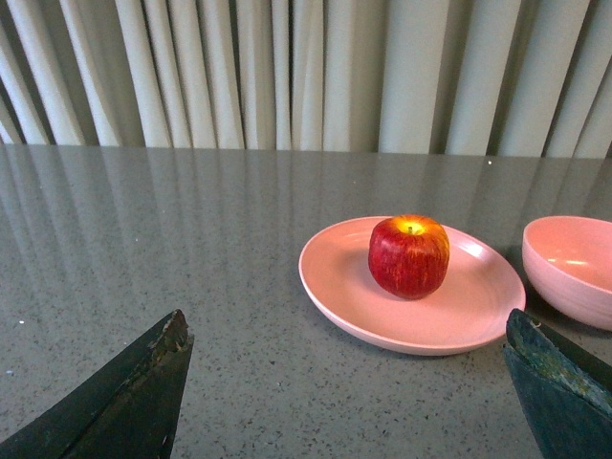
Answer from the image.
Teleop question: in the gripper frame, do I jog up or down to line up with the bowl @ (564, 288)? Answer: down
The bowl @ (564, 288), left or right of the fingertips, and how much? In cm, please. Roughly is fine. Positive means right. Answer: +19
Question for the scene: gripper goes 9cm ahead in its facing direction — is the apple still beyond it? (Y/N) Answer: Y
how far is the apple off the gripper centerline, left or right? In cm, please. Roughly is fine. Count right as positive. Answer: +7
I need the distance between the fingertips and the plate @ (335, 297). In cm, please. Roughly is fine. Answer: 24
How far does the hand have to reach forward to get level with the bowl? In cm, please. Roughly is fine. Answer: 15
